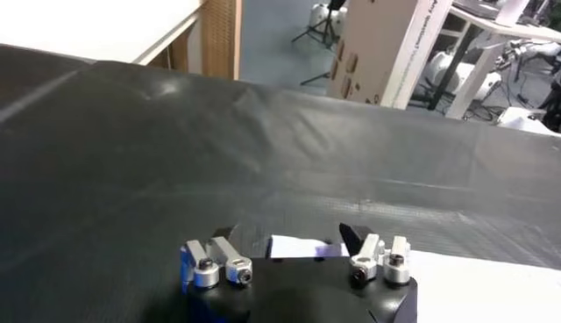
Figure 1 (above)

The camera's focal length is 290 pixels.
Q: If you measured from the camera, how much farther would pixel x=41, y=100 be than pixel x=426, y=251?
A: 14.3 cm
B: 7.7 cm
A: B
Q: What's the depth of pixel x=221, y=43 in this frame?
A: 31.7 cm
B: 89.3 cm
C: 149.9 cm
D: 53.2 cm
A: B
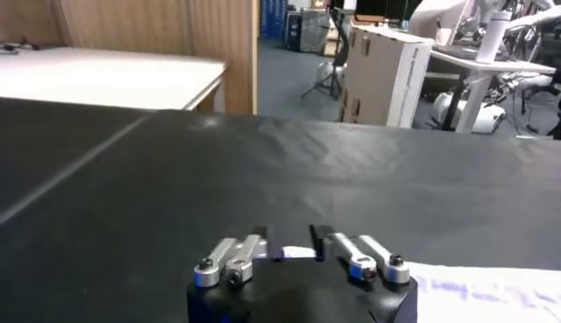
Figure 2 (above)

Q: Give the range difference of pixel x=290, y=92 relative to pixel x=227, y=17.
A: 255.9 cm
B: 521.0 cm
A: A
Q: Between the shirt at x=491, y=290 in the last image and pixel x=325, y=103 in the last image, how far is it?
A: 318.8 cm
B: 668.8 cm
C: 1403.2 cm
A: A
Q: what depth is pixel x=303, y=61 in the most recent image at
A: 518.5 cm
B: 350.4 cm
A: A
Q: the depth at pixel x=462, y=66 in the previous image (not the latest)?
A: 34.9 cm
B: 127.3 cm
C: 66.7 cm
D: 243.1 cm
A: D
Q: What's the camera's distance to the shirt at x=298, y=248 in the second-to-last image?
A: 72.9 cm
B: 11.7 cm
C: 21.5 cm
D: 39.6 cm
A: C
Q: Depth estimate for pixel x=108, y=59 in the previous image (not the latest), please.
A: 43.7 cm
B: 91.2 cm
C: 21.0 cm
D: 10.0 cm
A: A
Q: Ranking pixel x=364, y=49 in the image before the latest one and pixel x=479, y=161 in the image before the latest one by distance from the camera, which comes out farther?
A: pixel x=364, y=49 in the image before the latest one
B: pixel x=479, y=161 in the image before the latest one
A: A
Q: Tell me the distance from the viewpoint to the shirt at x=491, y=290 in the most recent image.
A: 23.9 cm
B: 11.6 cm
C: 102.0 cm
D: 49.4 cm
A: A
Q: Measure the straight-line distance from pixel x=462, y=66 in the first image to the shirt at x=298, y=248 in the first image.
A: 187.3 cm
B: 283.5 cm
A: B
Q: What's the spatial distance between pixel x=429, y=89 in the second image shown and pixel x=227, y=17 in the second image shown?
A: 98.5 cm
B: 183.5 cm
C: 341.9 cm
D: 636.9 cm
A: C
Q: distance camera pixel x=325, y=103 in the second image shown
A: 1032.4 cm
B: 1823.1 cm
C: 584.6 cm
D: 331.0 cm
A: D
